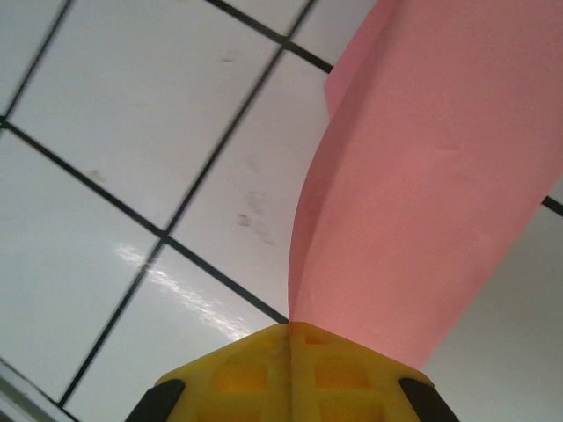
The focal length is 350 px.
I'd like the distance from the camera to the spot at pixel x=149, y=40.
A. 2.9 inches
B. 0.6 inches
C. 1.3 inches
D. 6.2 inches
D

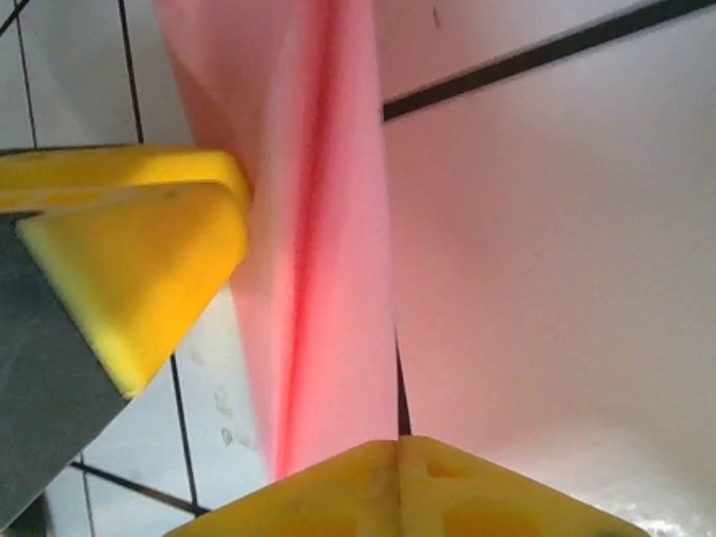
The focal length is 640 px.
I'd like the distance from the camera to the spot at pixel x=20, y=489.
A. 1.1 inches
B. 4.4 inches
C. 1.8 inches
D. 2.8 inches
B

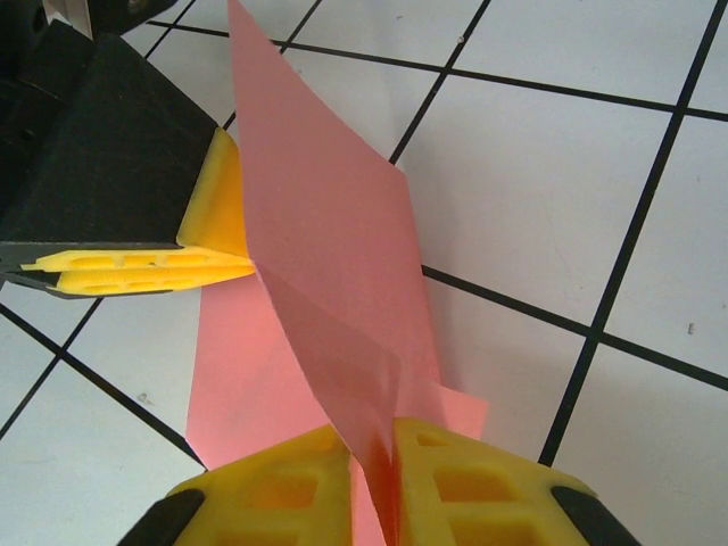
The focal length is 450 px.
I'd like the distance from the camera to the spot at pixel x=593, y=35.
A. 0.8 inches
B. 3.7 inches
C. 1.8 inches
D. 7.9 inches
D

